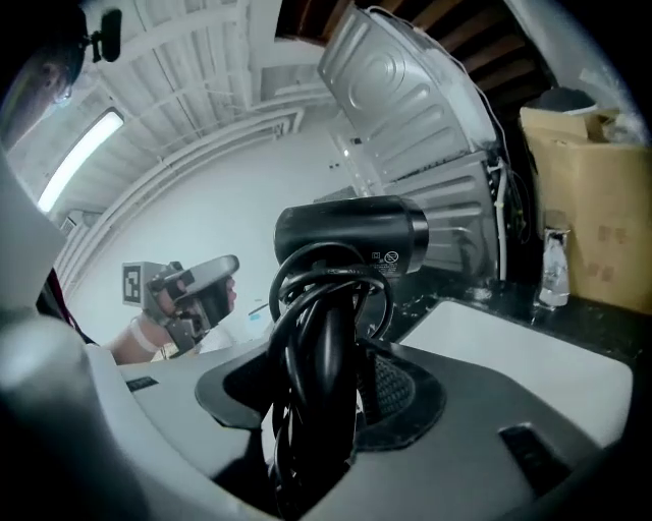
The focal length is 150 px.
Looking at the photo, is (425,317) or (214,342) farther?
(214,342)

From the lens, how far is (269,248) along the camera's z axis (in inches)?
74.59

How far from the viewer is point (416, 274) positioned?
0.452 metres

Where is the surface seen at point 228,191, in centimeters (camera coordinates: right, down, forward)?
(-119.1, -85.0, 165.6)

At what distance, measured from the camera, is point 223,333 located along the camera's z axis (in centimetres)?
176.2

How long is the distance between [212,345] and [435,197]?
256.1 centimetres

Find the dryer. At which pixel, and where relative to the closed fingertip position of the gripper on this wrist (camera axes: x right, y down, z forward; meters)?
(351, 239), offset (0.028, -0.068, 0.007)

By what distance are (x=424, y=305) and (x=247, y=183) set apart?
84.00 inches

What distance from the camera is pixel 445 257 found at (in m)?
0.613

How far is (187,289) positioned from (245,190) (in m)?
1.971

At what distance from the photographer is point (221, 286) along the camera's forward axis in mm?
220

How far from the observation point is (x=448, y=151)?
0.383 m

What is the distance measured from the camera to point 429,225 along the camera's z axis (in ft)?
2.041

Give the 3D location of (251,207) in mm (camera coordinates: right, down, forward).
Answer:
(-912, -659, 1766)

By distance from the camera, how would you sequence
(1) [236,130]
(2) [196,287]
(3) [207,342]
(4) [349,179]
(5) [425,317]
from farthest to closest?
(4) [349,179]
(3) [207,342]
(1) [236,130]
(5) [425,317]
(2) [196,287]

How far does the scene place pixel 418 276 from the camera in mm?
440

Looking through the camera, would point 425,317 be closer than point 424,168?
Yes

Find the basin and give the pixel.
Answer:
(509, 349)

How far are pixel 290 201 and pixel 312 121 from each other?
136.7cm
